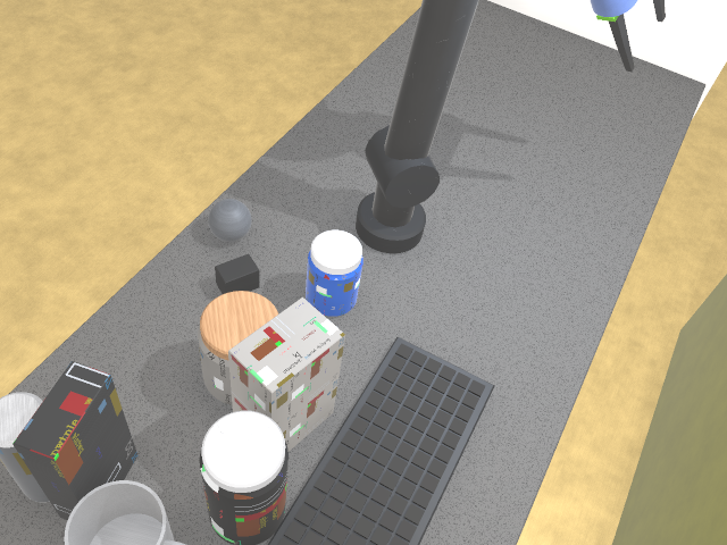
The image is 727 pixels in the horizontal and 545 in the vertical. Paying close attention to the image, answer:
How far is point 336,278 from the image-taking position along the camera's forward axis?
80.6 centimetres

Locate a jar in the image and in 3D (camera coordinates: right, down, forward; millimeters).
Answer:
(244, 477), at (-98, 170, 575)

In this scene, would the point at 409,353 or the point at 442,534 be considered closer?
the point at 442,534

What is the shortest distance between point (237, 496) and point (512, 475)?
32.6cm

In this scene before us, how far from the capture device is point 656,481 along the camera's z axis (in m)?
1.298

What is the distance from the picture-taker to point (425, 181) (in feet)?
2.812

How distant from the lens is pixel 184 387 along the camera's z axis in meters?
0.785

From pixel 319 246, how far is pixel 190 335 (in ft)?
0.622

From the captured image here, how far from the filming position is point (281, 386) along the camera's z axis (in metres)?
0.620

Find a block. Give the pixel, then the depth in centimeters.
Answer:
(237, 275), 84.7 centimeters

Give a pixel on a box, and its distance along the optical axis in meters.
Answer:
(289, 370), 0.629 meters

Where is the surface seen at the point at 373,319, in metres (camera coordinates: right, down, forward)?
(0.012, 0.059, 0.873)

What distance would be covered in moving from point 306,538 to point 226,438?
0.515ft

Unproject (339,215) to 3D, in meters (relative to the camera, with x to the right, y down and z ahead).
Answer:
(-0.035, -0.081, 0.981)

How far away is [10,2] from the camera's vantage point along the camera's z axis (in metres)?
2.316

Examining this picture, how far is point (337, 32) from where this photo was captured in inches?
95.17

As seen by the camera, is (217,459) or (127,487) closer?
(217,459)

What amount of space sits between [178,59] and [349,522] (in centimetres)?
188.1

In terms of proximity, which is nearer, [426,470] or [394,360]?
[426,470]

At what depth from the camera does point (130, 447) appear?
699mm
